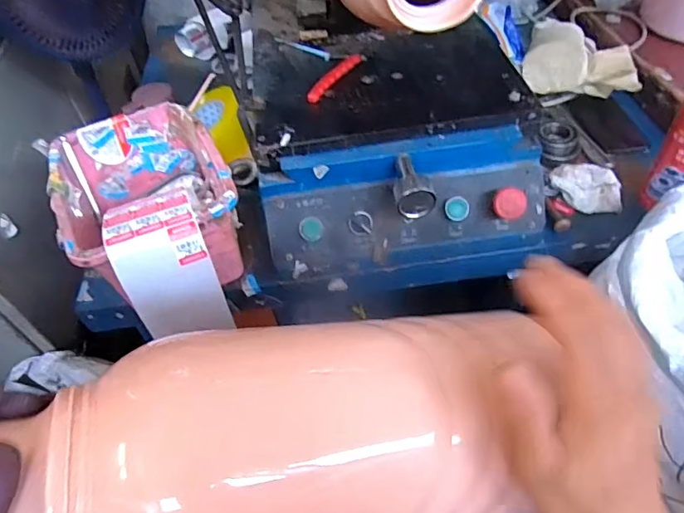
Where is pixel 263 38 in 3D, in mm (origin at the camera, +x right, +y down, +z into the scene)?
(-105, -291, 661)

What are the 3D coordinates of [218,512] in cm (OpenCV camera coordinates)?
(-6.5, 13.4, 26.0)

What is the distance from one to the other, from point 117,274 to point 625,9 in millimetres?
835

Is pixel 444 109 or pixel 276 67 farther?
pixel 276 67

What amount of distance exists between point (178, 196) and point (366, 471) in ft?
1.19

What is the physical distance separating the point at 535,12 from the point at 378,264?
0.59 meters

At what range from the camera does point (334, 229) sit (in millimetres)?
578

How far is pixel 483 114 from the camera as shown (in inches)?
21.62

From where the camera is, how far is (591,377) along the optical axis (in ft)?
0.81

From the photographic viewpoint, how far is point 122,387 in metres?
0.26

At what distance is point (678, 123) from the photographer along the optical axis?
54.3cm

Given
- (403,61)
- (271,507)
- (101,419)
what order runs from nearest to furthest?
(101,419), (271,507), (403,61)

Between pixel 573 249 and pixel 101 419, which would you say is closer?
pixel 101 419

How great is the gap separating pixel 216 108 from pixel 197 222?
0.28 m

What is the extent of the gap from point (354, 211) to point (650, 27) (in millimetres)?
568

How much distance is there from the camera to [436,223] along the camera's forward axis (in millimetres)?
585

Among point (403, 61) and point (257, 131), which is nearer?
point (257, 131)

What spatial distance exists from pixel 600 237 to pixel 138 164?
0.60m

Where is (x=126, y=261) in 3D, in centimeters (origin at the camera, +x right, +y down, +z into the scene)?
(-20.9, 0.4, 48.0)

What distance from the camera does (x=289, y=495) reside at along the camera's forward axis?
27.4 centimetres

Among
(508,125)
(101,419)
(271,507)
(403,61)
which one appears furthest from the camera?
(403,61)

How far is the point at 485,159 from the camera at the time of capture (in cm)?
56.2

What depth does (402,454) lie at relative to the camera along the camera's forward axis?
0.28m
